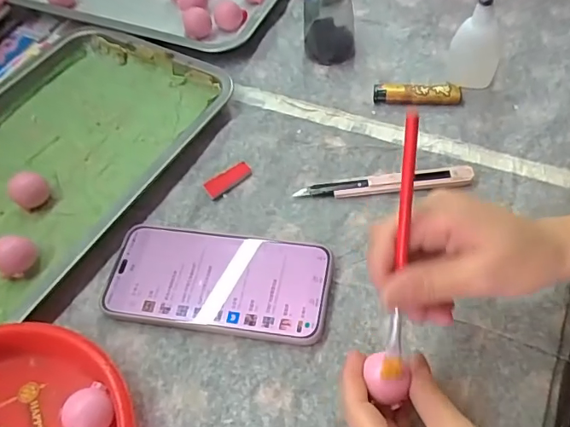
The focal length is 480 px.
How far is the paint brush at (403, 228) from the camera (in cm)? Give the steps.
Edges: (411, 110), (391, 376)
Physical size across the view: about 13.2 cm
Size in the image = sqrt((411 - 391)^2 + (376 - 110)^2) = 267 px
Depth = focal length * physical size / size in the image = 480 * 13.2 / 267 = 23.7 cm
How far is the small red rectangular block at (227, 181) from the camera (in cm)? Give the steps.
Edges: (207, 194), (249, 165)
Physical size across the view: about 4.3 cm
Size in the image = sqrt((249 - 207)^2 + (194 - 165)^2) = 51 px
Depth = focal length * physical size / size in the image = 480 * 4.3 / 51 = 40.5 cm
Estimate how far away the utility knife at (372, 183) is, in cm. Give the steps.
Edges: (292, 194), (474, 175)
Physical size across the view: about 15.1 cm
Size in the image = sqrt((474 - 292)^2 + (194 - 175)^2) = 183 px
Depth = focal length * physical size / size in the image = 480 * 15.1 / 183 = 39.6 cm
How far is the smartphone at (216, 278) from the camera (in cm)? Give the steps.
Edges: (112, 269), (329, 299)
Physical size across the view: about 16.2 cm
Size in the image = sqrt((329 - 112)^2 + (299 - 269)^2) = 219 px
Depth = focal length * physical size / size in the image = 480 * 16.2 / 219 = 35.5 cm
